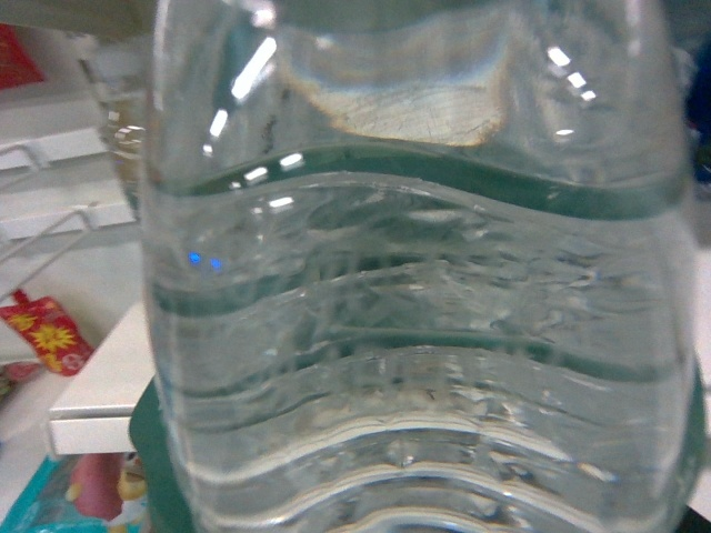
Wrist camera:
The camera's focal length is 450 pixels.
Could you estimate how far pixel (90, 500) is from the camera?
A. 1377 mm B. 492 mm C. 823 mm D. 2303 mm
B
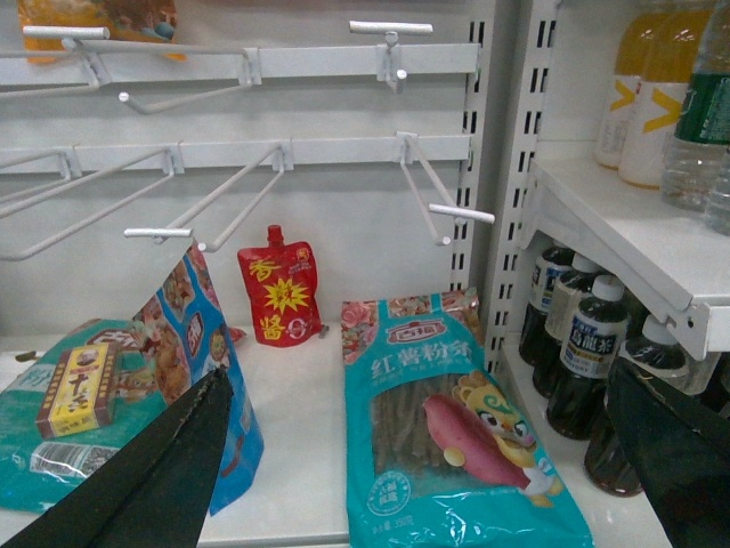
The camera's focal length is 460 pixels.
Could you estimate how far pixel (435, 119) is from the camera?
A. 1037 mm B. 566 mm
B
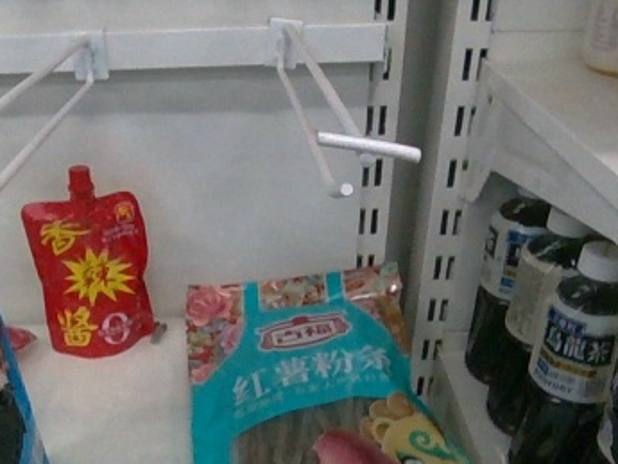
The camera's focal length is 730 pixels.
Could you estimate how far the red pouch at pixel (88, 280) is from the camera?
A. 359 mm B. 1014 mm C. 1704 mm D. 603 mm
D
